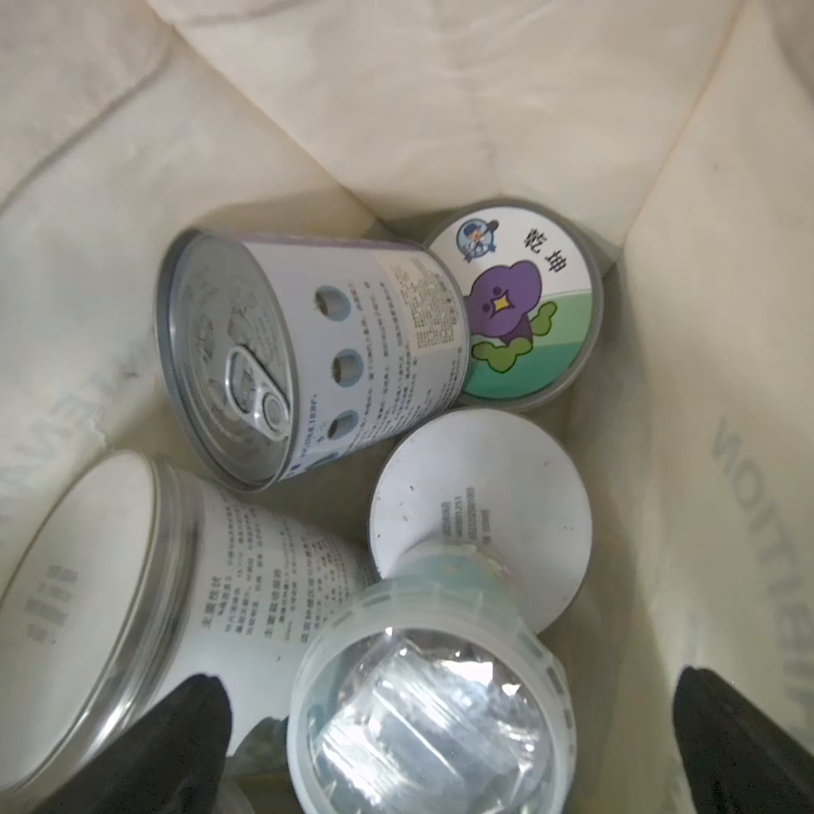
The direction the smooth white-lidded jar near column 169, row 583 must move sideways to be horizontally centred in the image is right.
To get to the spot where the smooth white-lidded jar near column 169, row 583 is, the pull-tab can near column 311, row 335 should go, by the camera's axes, 3.6 cm to the left, 6.2 cm down and 0.5 cm back.
